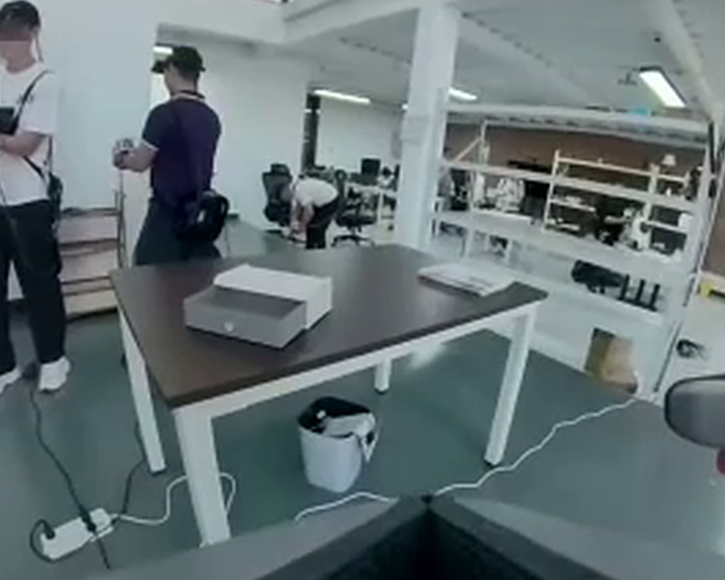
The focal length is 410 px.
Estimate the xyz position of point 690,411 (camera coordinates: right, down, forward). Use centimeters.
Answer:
(13.6, 5.1, 13.6)

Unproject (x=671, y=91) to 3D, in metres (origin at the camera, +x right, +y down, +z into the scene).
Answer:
(3.128, -2.103, 3.326)

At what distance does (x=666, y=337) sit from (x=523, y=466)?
5.417 feet

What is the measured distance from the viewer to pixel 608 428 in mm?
1854

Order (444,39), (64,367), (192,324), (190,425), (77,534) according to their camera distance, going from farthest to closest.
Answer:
(444,39)
(64,367)
(77,534)
(192,324)
(190,425)

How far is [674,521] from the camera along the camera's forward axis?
4.083 ft

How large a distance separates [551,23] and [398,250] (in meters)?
3.350

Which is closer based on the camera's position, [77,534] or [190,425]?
[190,425]

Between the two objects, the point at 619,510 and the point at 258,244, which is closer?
the point at 619,510

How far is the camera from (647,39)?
119.16 inches

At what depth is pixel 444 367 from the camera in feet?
7.866

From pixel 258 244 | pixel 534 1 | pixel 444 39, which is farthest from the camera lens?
pixel 258 244

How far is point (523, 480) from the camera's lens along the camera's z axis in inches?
59.10

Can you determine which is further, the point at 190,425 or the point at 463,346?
the point at 463,346

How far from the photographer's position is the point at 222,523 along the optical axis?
0.791 metres

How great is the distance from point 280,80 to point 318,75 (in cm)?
66.1

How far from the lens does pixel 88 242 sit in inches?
106.43

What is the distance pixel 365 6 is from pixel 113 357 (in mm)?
3595

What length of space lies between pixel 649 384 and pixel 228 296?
2820 mm

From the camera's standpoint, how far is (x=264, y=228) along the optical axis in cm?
665.9

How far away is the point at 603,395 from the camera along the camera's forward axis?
2175mm

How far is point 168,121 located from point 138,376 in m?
1.174

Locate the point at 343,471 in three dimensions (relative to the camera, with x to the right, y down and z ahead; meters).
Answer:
(-0.078, 0.649, 1.403)
